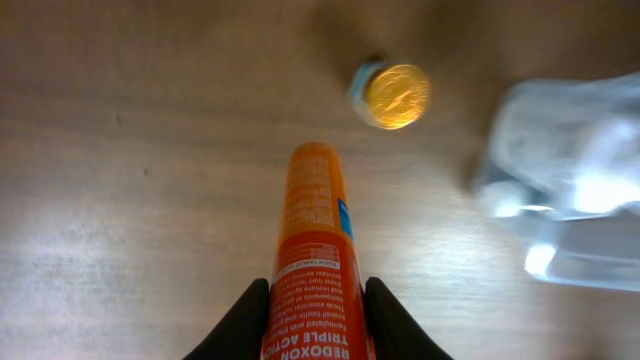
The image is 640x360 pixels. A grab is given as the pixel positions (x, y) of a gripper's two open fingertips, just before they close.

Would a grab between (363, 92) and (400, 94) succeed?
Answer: No

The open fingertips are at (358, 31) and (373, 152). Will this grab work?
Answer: Yes

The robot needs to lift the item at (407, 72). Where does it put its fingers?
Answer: [[366, 134], [399, 49]]

